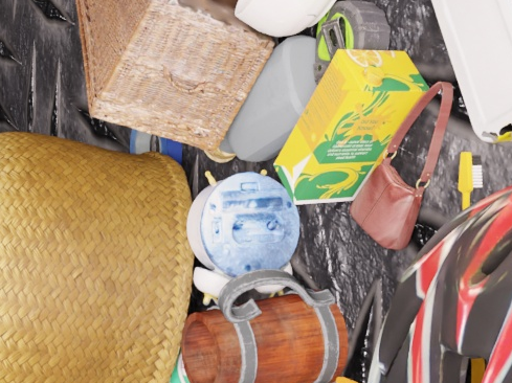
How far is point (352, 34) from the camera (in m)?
0.680
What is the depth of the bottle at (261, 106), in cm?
79.6
